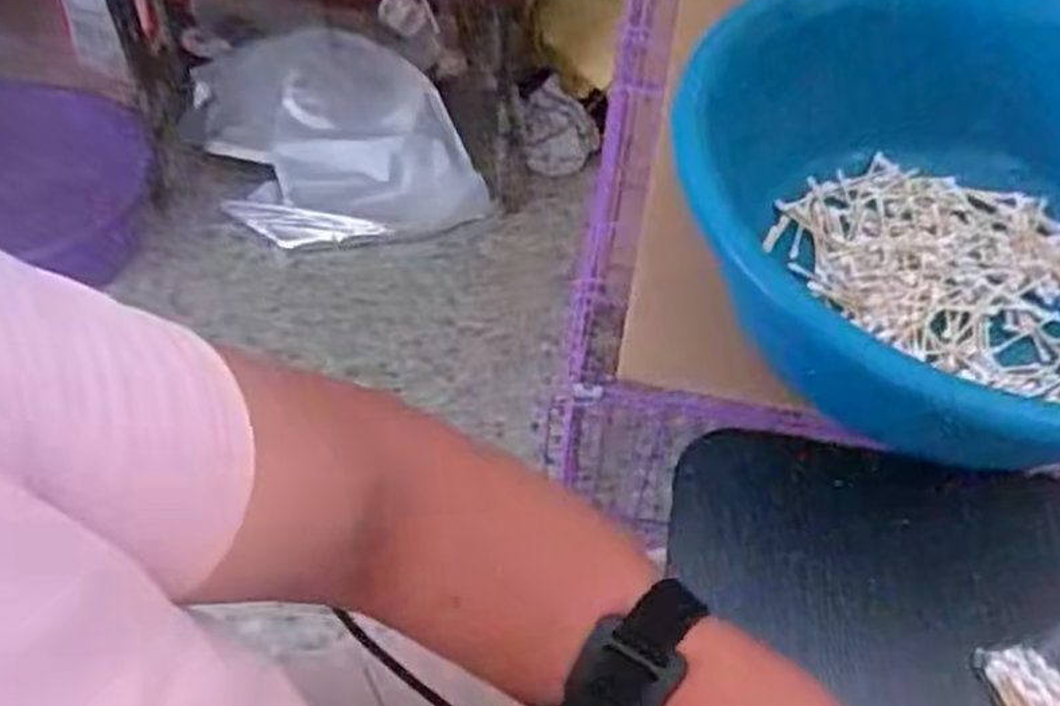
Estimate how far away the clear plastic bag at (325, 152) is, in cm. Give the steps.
Edge pixels: (200, 142), (463, 142)
Physical size ≈ 38.8 cm
Size in pixels = 463 - 200 = 263 px
Focal length ≈ 930 px
Depth = focal length × physical size / size in pixels = 930 × 38.8 / 263 = 137.2 cm
